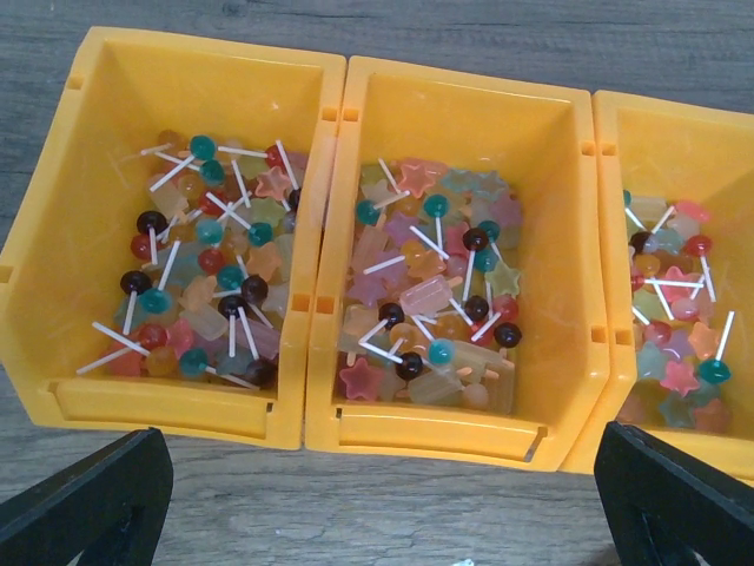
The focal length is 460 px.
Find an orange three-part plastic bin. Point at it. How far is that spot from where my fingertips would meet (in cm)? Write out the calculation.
Where the fingertips would meet: pixel (384, 455), depth ≈ 9.5 cm
Orange three-part plastic bin: pixel (567, 146), depth ≈ 22.3 cm
Ahead = object depth - fingertip depth = 22.3 - 9.5 = 12.8 cm
Right of the fingertips ≈ 8.9 cm
Down from the fingertips ≈ -10.3 cm
Distance = sqrt(ahead^2 + right^2 + down^2) = sqrt(12.8^2 + 8.9^2 + (-10.3)^2) = 18.7 cm
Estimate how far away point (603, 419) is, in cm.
19.5
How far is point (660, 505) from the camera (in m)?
0.075
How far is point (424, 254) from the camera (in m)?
0.260
